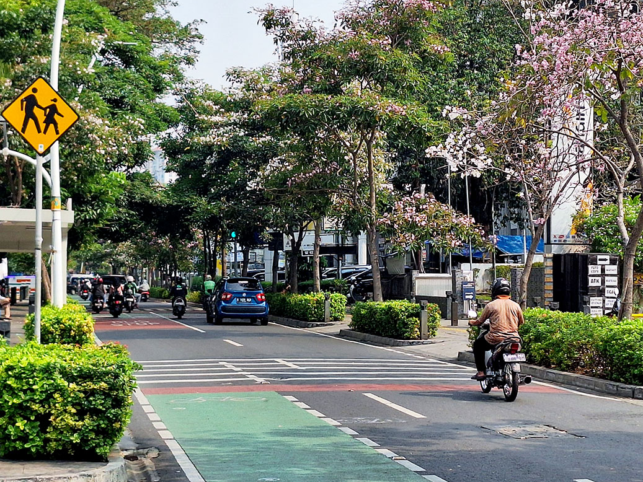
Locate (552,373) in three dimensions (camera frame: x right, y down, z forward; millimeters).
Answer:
(4154, 2389, 16565)

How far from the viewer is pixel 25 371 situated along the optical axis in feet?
28.2

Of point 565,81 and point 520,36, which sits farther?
point 520,36

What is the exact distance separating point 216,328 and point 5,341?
20110 millimetres

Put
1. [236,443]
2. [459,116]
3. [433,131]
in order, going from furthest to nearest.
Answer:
[433,131]
[459,116]
[236,443]

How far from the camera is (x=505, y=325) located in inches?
539

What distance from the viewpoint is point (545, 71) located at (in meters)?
16.3

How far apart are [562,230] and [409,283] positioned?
21.3 ft

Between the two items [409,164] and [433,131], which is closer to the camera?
[433,131]

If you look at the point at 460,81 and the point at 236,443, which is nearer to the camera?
the point at 236,443

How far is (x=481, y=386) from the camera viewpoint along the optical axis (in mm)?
14434

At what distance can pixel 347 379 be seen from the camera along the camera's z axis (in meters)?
16.1

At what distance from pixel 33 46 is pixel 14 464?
2087 centimetres

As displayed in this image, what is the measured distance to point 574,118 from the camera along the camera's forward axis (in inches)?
810

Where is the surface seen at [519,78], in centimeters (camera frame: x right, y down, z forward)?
(363, -297, 1689)

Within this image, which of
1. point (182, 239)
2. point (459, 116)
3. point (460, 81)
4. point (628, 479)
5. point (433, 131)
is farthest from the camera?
point (182, 239)

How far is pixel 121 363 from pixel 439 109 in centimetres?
2071

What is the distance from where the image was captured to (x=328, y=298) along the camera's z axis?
3241 centimetres

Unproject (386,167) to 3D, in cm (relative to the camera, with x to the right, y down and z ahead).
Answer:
(227, -256, 3208)

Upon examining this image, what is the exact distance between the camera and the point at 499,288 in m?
14.1

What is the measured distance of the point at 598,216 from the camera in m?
32.2

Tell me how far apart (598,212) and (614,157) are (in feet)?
39.7

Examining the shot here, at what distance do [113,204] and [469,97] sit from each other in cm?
1453
